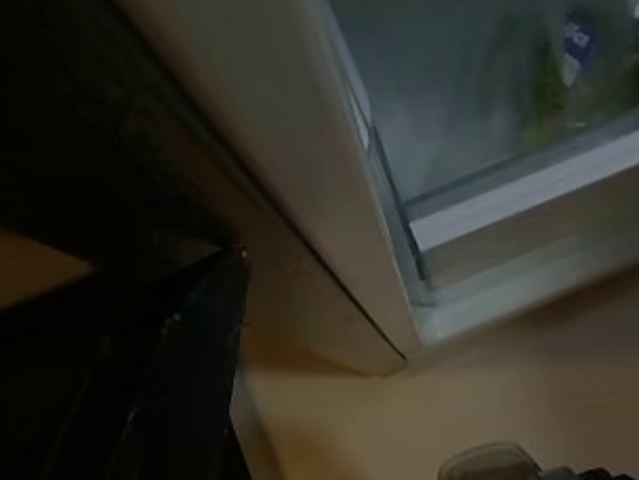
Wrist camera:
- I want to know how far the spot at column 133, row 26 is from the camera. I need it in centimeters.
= 8.3
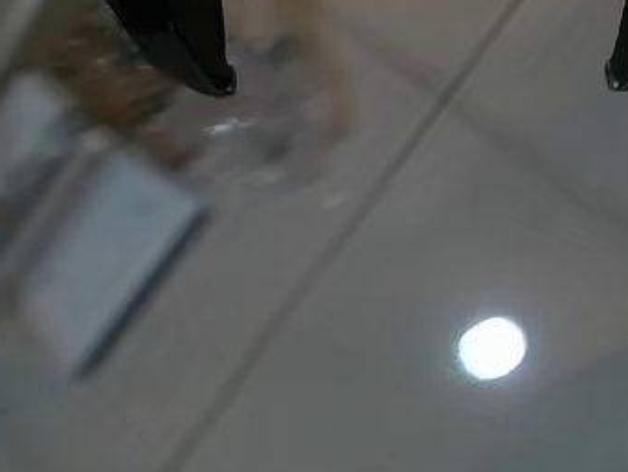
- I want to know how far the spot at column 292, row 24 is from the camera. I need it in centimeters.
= 69.5
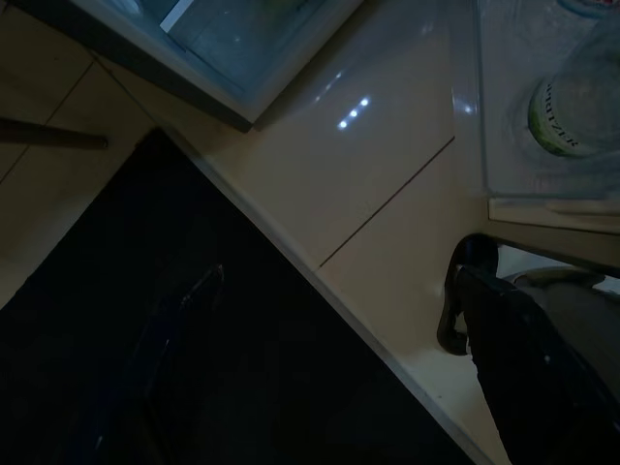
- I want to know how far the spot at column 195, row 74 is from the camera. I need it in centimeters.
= 43.6
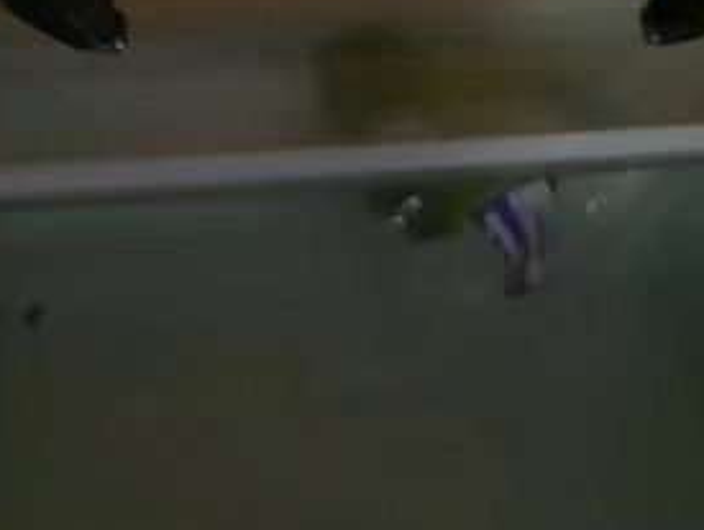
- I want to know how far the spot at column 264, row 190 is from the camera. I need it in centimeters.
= 42.5
